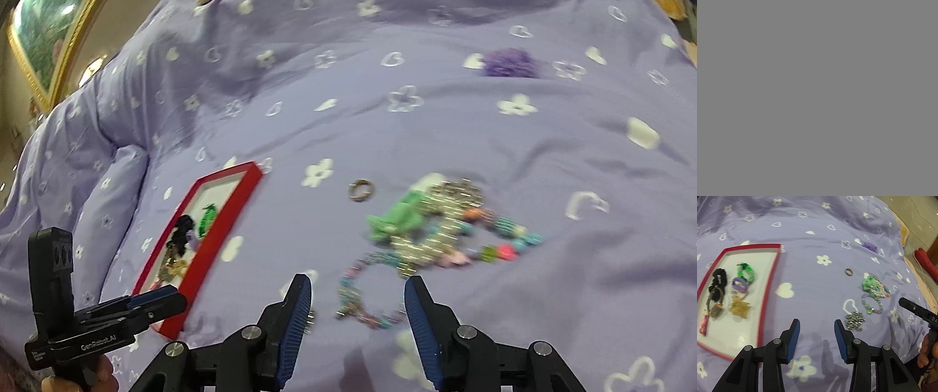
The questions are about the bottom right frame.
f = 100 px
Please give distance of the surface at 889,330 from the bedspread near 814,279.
About 21.1cm

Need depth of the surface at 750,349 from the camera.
About 6.0cm

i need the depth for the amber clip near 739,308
About 14.3cm

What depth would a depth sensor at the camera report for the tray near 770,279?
About 19.2cm

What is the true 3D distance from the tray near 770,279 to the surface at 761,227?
About 28.1cm

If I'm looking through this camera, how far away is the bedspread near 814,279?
About 23.5cm

